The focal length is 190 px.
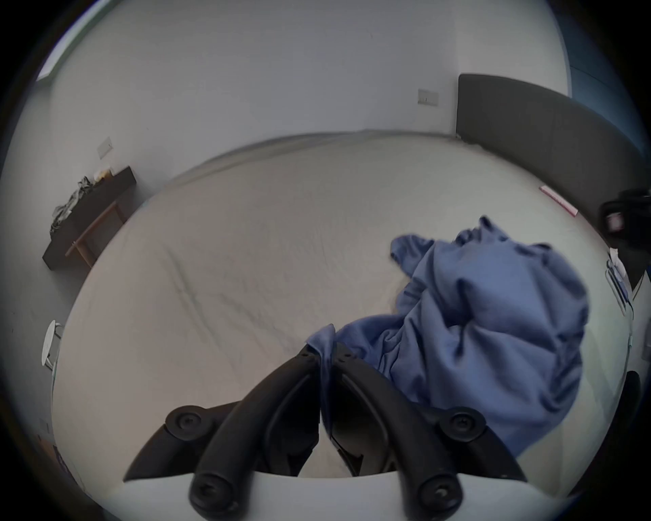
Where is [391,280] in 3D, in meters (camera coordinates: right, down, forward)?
(0.074, 0.022, 0.211)

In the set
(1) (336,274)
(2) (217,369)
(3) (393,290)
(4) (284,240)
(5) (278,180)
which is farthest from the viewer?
(5) (278,180)

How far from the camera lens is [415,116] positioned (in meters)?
0.934

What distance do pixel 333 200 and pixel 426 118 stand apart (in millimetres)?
1221

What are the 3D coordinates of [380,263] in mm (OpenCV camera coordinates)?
(67, 2, 231)

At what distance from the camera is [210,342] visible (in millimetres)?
175

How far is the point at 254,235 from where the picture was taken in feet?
0.989

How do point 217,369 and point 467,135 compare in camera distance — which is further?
point 467,135

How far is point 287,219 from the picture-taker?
0.320m

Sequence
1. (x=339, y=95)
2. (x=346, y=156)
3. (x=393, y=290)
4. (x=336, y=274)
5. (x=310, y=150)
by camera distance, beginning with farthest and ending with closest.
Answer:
1. (x=339, y=95)
2. (x=310, y=150)
3. (x=346, y=156)
4. (x=336, y=274)
5. (x=393, y=290)

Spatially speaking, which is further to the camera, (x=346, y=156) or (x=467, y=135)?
(x=467, y=135)

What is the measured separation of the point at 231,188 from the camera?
1.580ft

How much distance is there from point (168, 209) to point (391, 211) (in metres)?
0.658

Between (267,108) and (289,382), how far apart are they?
3.875ft

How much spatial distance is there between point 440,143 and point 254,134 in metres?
0.994

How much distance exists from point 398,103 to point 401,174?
3.019 feet

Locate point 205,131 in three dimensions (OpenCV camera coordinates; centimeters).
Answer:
(-68.4, -73.9, 78.6)

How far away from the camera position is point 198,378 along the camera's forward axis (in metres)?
0.145

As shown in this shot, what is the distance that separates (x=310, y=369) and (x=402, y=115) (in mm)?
1380

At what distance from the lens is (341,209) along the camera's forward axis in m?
0.327

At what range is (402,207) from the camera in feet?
1.038

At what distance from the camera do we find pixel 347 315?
0.187 m

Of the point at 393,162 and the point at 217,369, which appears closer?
the point at 217,369
